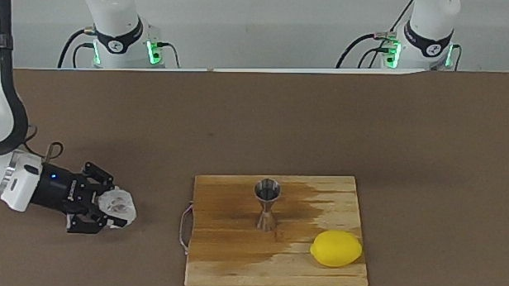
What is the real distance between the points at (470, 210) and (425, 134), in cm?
20.6
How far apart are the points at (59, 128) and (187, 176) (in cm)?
32.6
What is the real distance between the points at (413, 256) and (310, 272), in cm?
20.3
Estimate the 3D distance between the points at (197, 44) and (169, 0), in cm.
22.2
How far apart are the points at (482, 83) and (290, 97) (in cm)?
46.1
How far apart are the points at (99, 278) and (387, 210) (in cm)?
56.7
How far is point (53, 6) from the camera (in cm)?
183.2
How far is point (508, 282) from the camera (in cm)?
92.4
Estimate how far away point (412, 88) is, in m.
1.219
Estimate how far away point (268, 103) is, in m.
1.185
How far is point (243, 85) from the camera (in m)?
1.215
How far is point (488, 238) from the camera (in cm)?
97.5
